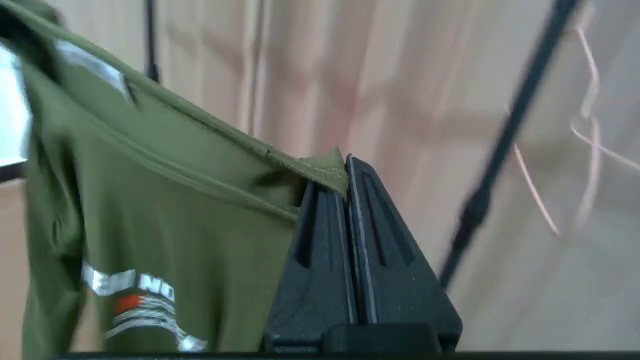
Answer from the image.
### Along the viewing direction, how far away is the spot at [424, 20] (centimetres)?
Approximately 63.5 centimetres.

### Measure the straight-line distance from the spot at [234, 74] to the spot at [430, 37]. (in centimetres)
Approximately 48.7 centimetres.

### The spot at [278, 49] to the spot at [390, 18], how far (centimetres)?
Approximately 26.3 centimetres.

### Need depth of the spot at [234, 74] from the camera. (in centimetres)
Approximately 85.0 centimetres.

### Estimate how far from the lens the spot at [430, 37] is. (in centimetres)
Approximately 64.1 centimetres.

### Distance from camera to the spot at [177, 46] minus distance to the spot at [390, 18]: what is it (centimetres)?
Approximately 22.4 centimetres.

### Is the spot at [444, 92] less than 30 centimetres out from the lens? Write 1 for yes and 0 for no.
0

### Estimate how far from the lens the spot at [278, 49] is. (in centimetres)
Approximately 76.5 centimetres.

